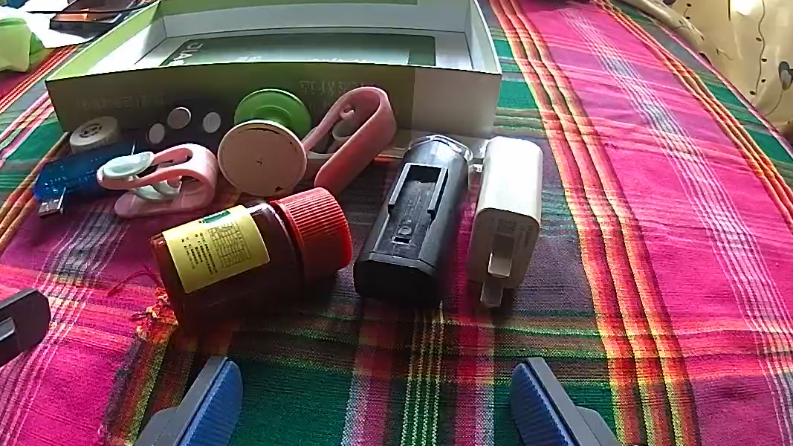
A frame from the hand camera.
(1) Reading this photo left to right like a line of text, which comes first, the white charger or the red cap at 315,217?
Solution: the red cap
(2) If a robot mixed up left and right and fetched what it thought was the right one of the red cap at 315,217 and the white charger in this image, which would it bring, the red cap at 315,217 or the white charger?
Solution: the red cap
